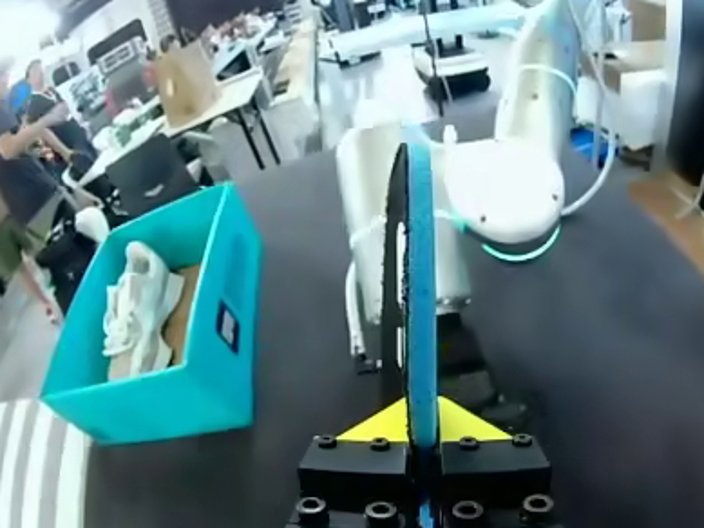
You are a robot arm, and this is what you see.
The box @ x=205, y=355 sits 395mm from the camera.
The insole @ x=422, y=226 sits 91mm from the camera.
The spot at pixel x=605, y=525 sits 237mm from the camera.
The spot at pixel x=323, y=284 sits 584mm from the camera.
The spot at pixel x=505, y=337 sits 427mm from the camera.
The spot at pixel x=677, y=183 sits 1461mm from the camera.
